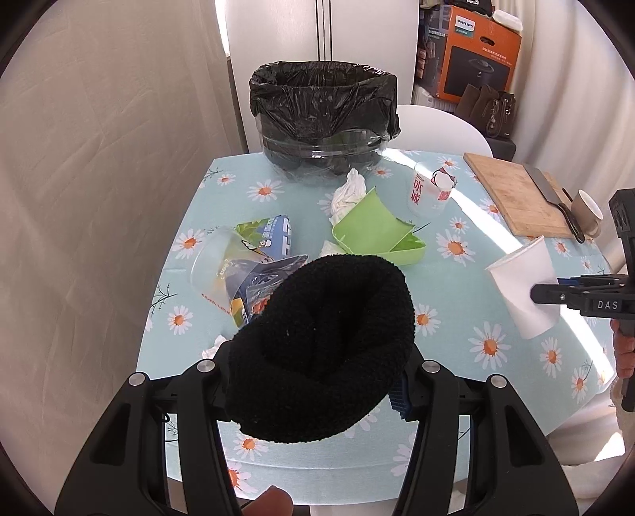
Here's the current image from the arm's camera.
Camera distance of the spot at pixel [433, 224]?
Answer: Somewhere near 0.353 m.
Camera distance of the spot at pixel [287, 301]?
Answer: Somewhere near 0.083 m.
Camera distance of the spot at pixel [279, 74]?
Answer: Somewhere near 0.364 m.
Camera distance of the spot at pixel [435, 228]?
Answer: Somewhere near 0.348 m.
